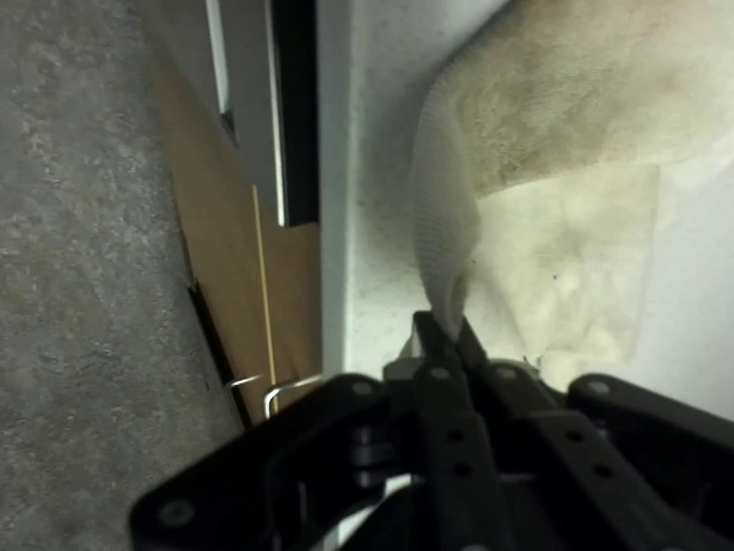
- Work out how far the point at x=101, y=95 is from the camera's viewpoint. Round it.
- 95 cm.
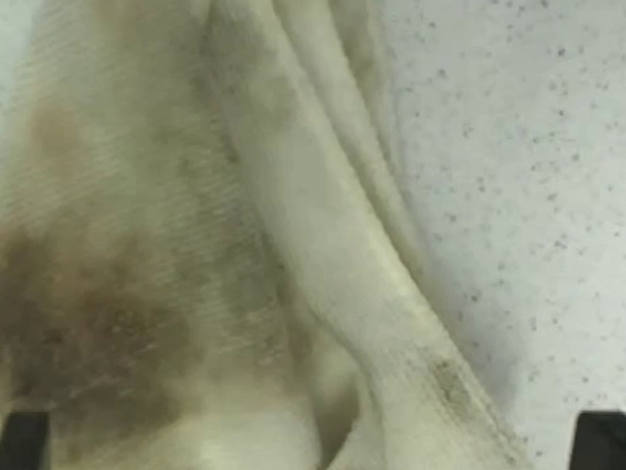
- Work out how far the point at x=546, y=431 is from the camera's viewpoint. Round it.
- 30 cm.
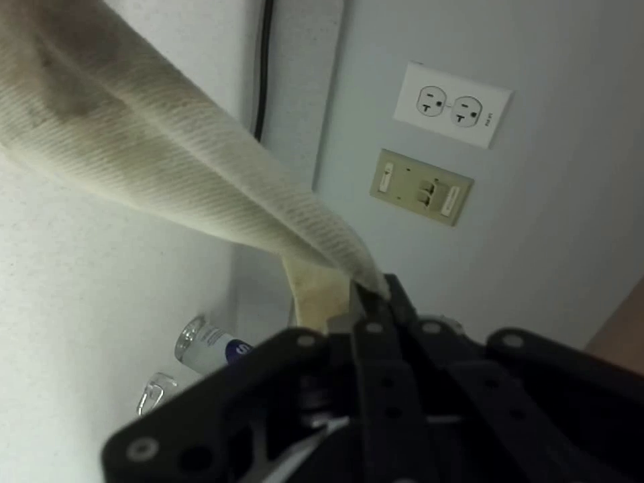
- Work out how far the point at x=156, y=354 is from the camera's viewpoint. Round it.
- 70 cm.
